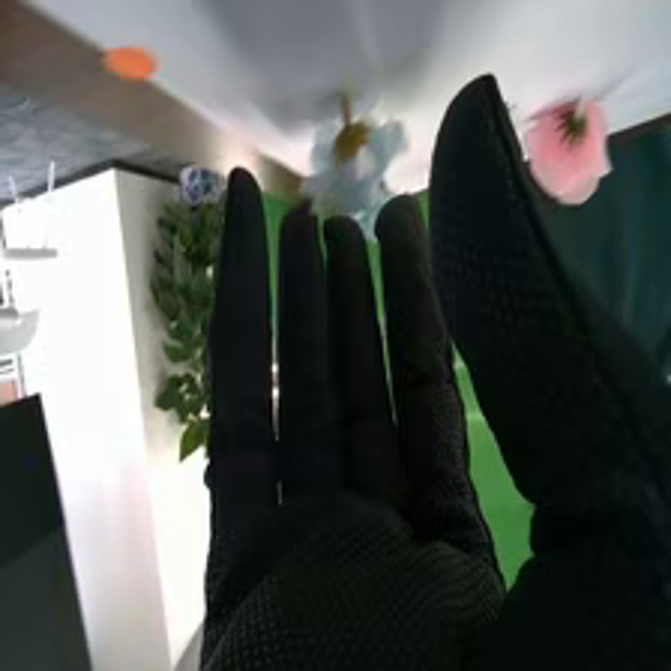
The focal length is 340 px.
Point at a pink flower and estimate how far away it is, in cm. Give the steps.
Position in the image: (567, 151)
Edges: (533, 156), (607, 149)
Size in pixels = sqrt((607 - 533)^2 + (156 - 149)^2) = 74 px
Real size ≈ 4.5 cm
Depth = focal length * real size / size in pixels = 340 * 4.5 / 74 = 20.7 cm
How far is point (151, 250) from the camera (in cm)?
244.8
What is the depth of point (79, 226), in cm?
221.2
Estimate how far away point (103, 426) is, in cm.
227.8
